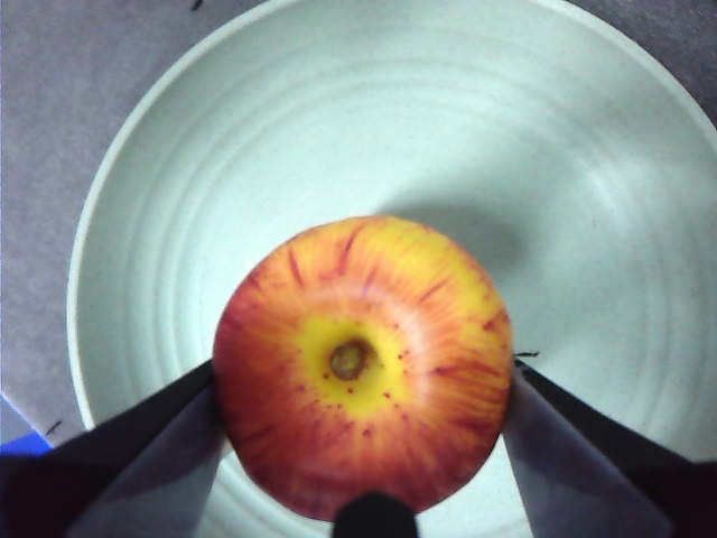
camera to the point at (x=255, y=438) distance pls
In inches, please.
Around 3.4 in
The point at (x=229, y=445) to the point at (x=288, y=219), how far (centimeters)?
Around 9.5 cm
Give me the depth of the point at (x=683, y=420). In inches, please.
Around 6.0 in
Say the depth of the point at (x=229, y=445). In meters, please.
Around 0.084 m
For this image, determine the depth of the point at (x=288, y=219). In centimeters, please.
Around 16.7 cm
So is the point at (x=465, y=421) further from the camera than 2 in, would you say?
Yes
